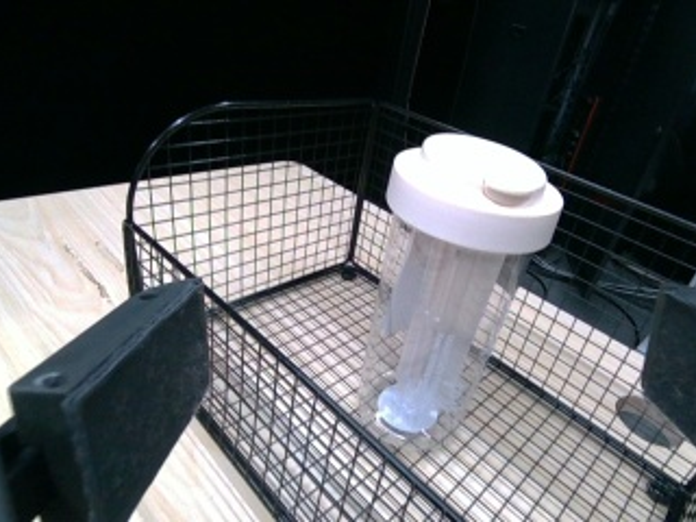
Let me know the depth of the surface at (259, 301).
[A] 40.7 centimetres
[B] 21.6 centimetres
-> [A]
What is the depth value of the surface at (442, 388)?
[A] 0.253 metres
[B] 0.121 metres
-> [A]
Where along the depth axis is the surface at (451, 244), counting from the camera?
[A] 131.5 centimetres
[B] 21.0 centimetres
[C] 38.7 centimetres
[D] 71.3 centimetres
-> [B]
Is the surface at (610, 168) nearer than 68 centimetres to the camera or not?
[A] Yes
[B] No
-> [B]
